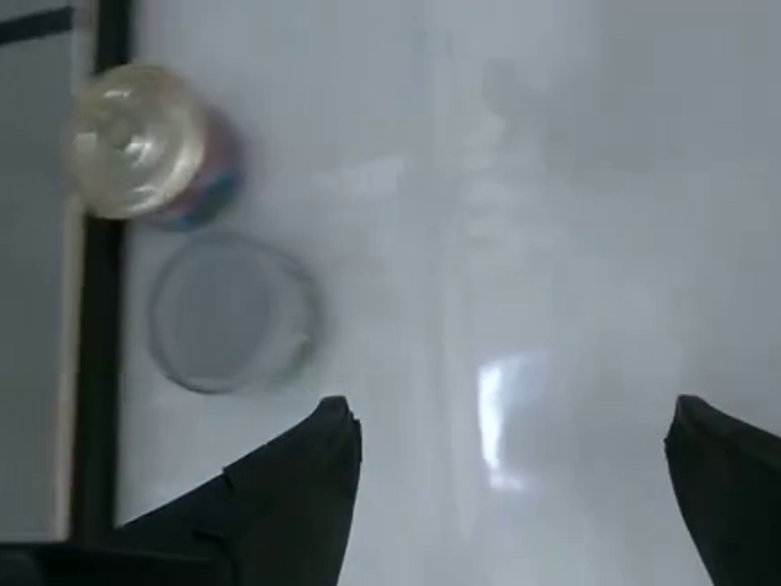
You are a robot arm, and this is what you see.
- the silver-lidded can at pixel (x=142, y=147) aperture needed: 0.085 m
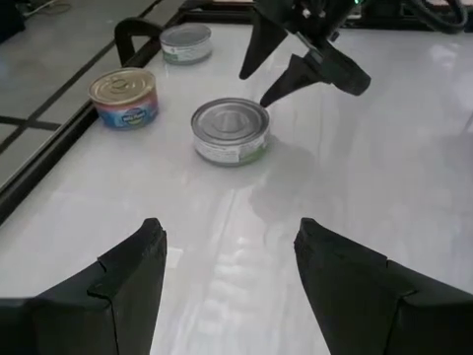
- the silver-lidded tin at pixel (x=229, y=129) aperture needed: 0.084 m
